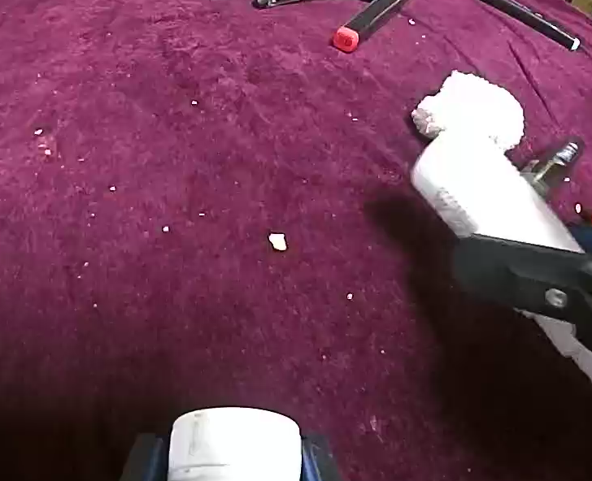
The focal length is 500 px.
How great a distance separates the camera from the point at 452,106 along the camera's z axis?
21.9 centimetres

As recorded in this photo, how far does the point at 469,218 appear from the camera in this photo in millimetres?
151

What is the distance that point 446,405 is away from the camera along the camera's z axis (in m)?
0.146

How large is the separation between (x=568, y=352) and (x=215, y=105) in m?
0.173

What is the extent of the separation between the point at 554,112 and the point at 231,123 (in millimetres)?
226

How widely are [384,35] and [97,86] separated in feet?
0.615

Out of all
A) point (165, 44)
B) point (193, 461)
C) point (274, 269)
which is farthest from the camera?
point (165, 44)

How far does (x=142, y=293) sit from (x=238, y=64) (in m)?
0.146

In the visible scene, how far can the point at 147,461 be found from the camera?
0.304 feet

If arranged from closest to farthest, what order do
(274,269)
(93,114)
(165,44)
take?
(274,269)
(93,114)
(165,44)

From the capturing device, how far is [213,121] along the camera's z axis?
8.27 inches

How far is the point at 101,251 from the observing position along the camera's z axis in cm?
15.6

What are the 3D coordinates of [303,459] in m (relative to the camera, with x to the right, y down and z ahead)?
(0.002, 0.047, 0.100)

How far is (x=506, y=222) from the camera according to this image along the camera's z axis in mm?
145

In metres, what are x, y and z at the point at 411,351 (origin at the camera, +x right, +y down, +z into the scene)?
(0.038, 0.035, 0.156)

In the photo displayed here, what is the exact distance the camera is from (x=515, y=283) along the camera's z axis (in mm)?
127

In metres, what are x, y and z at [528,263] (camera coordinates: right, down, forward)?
(0.063, 0.004, 0.124)

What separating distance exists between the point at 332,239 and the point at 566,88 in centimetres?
28.6

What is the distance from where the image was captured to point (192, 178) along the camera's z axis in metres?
0.185

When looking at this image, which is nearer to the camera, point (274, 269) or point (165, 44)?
point (274, 269)

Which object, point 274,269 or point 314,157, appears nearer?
point 274,269

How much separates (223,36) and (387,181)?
0.132m

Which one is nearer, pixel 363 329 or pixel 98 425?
pixel 98 425
